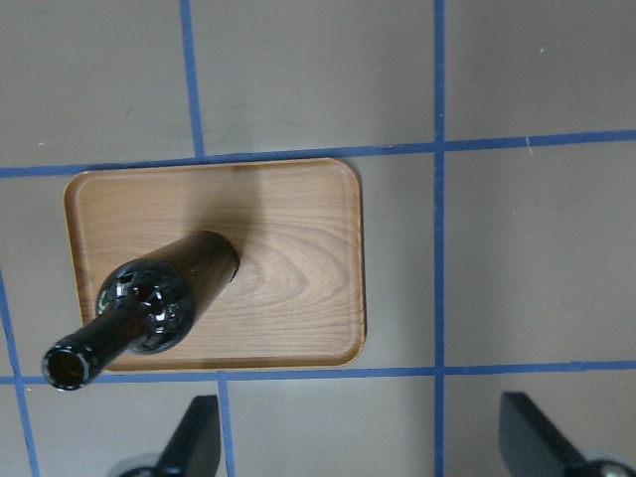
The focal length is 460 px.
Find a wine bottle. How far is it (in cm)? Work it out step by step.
Location: (151, 300)
Endpoints: (119, 267), (157, 352)
Apparent size = √((157 − 119)² + (352 − 267)²) = 93 px
True size ≈ 6.8 cm
Distance from the camera = focal length × true size / apparent size = 460 × 6.8 / 93 = 33.6 cm
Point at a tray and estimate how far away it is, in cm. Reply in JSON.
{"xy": [290, 312], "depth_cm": 49.7}
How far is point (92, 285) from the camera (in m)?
0.503
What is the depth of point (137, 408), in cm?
53.1
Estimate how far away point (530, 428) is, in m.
0.126
